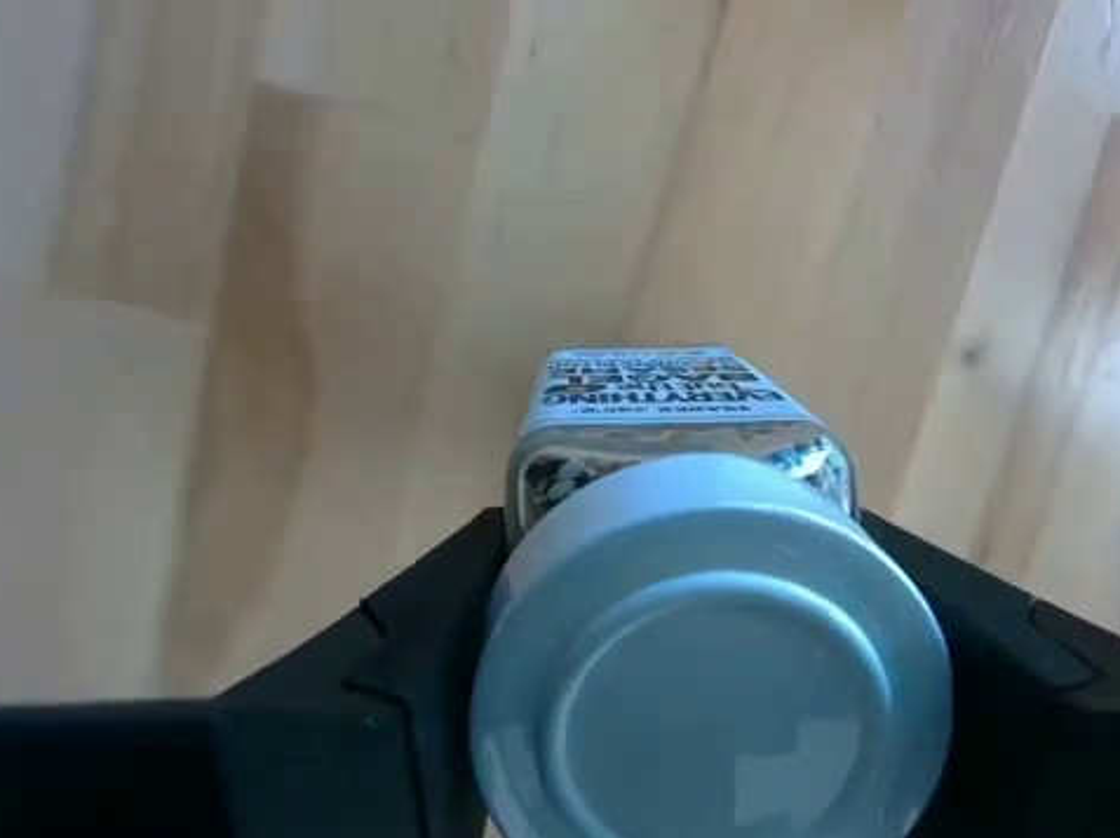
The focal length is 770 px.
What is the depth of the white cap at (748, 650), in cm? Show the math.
Real size ≈ 4.3 cm
Edge pixels: (487, 650), (945, 650)
Size in the image = 945 - 487 = 458 px
Depth = focal length × real size / size in the image = 770 × 4.3 / 458 = 7.2 cm
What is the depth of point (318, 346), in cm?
15.6
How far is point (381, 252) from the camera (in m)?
0.156
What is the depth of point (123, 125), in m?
0.137
